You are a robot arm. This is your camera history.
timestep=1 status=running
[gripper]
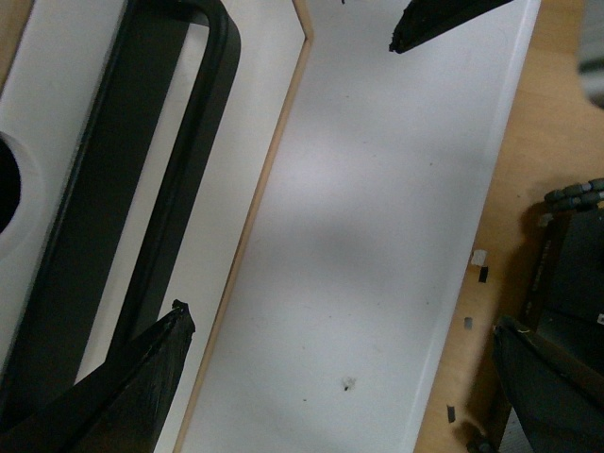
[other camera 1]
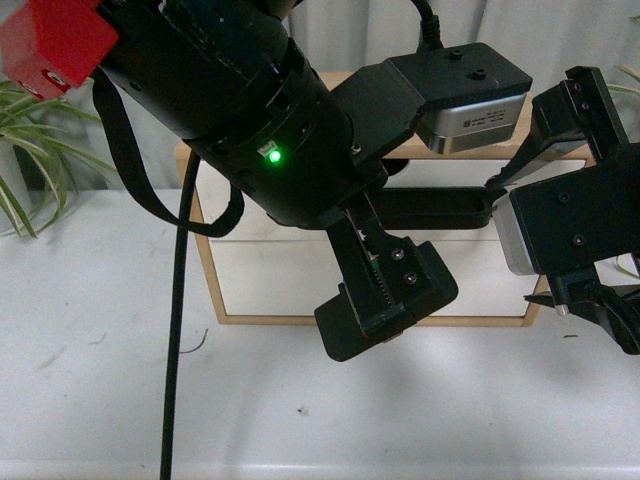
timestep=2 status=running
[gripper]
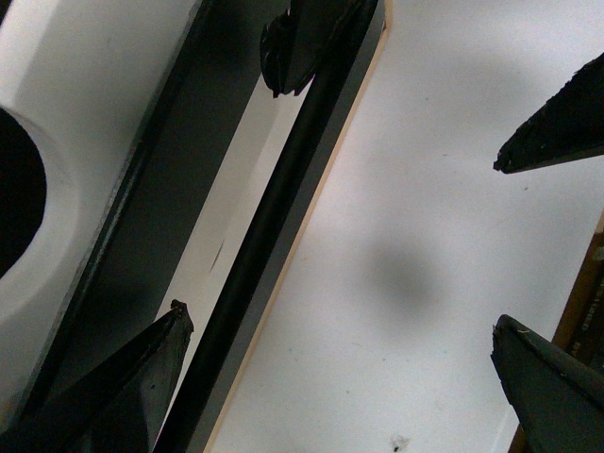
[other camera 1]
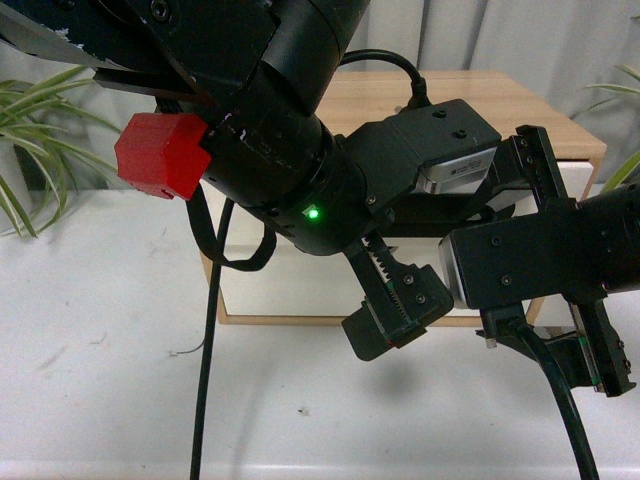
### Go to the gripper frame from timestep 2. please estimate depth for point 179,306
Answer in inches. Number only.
3.8

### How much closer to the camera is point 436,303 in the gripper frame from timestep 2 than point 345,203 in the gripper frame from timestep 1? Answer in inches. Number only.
2.0

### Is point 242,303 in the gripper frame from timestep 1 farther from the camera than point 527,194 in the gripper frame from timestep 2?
yes

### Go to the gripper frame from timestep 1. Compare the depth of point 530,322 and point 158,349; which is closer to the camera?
point 158,349

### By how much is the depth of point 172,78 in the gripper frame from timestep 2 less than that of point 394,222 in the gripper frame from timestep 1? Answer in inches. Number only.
6.7

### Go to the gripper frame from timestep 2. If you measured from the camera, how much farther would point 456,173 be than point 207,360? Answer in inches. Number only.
5.1

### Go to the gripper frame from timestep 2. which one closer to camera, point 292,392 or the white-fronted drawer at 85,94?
white-fronted drawer at 85,94

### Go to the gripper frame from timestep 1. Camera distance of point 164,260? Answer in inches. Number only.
4.8

